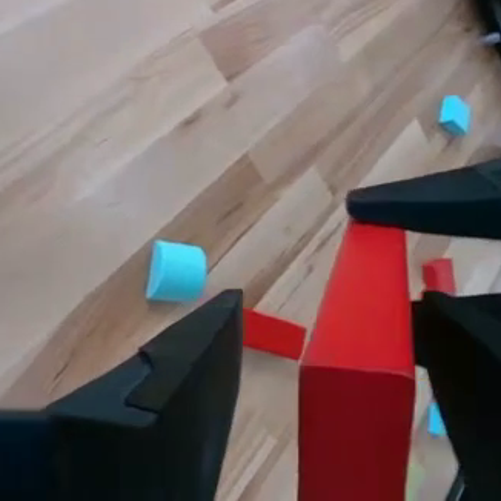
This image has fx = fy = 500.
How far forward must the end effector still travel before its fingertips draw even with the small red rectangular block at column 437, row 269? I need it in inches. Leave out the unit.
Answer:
13.7
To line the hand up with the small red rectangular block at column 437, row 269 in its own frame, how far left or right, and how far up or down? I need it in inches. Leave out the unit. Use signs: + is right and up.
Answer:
(5.0, -5.8)
